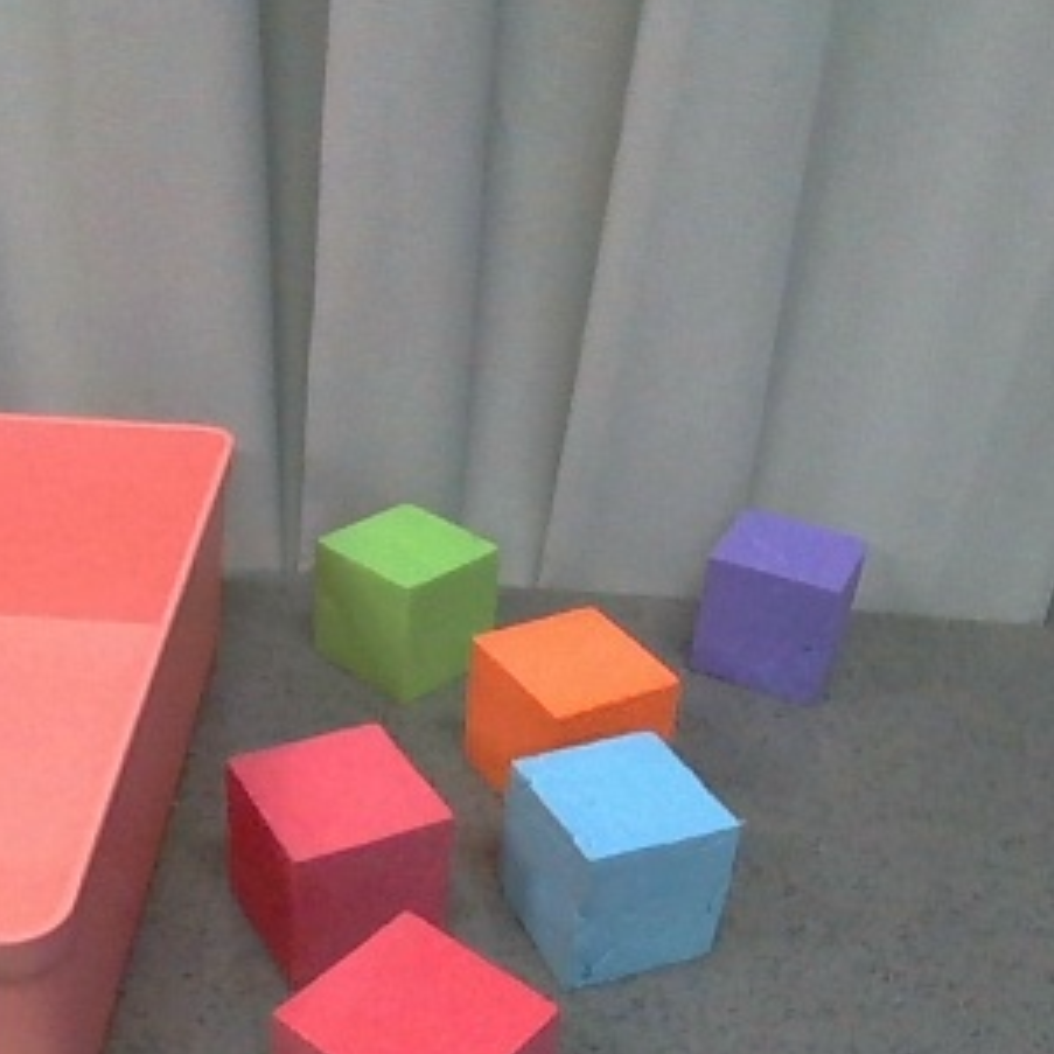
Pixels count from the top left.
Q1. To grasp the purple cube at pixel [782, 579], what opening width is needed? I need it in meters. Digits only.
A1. 0.064

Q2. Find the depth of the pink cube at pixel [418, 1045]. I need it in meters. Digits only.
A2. 0.388

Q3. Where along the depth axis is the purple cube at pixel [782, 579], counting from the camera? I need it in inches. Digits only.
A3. 24.8

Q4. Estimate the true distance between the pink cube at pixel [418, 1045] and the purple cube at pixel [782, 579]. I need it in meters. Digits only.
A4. 0.330

